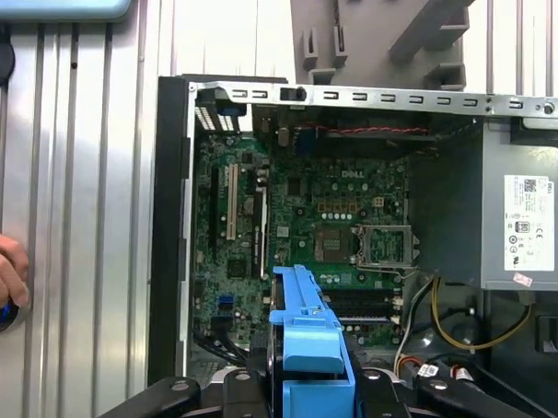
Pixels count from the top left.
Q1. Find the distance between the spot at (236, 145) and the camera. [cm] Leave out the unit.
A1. 42.7

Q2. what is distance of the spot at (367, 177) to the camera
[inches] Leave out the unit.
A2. 17.1

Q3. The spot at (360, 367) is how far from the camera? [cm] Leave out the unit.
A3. 11.7

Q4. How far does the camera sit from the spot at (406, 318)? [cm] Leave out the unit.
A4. 43.1

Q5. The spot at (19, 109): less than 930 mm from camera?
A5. yes

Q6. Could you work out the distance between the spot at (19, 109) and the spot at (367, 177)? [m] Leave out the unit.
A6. 0.425

